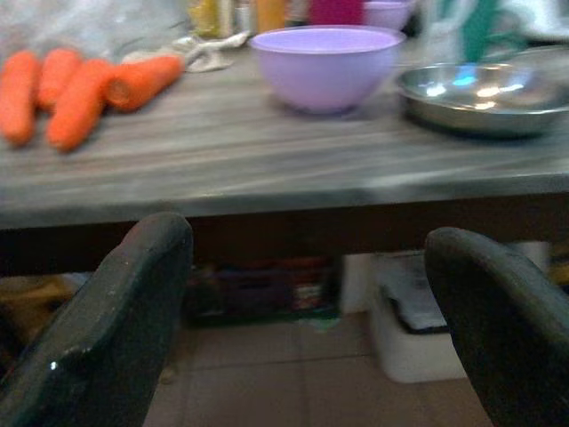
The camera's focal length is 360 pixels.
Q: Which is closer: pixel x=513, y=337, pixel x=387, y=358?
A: Between pixel x=513, y=337 and pixel x=387, y=358, the one closer to the camera is pixel x=513, y=337.
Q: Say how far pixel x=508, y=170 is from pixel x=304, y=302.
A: Measured point to point, pixel x=508, y=170 and pixel x=304, y=302 are 784 mm apart.
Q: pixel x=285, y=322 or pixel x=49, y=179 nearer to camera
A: Depth-wise, of pixel x=285, y=322 and pixel x=49, y=179, the nearer is pixel x=49, y=179.
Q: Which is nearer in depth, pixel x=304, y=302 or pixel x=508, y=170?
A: Of pixel x=508, y=170 and pixel x=304, y=302, the one nearer the lens is pixel x=508, y=170.
